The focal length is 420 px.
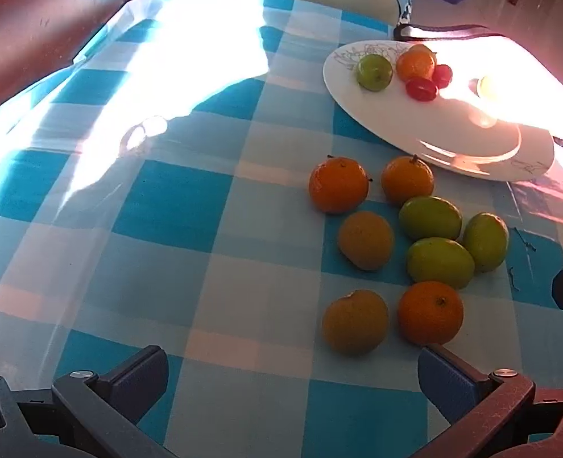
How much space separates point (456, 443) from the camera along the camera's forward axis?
0.064 meters

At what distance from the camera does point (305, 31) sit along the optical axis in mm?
403

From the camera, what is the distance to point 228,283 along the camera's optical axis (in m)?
0.203

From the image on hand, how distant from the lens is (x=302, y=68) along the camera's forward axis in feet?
1.133

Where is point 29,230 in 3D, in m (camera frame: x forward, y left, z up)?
(0.209, 0.142, 0.001)

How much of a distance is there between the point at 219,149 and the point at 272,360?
0.455 ft

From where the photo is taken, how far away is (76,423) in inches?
2.79

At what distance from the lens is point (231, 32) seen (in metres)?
0.380

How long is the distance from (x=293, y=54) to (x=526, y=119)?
22.0cm

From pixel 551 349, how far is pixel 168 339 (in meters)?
0.204

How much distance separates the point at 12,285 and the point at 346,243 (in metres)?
0.174

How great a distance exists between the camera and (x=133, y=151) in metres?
0.254

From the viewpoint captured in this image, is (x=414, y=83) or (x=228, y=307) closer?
(x=228, y=307)

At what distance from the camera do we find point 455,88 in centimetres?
34.9

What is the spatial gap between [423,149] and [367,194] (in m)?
0.069

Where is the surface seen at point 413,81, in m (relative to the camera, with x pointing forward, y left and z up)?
(0.322, -0.107, 0.122)

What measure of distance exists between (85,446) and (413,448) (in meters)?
0.142

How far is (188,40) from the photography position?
36.5cm

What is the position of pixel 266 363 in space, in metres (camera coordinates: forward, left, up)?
(0.179, 0.007, -0.059)

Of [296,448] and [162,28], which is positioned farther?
[162,28]

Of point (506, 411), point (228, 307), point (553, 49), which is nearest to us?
point (506, 411)

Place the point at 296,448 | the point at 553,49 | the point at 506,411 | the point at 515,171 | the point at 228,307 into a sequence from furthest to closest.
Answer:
the point at 553,49
the point at 515,171
the point at 228,307
the point at 296,448
the point at 506,411

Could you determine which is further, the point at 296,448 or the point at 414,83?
the point at 414,83
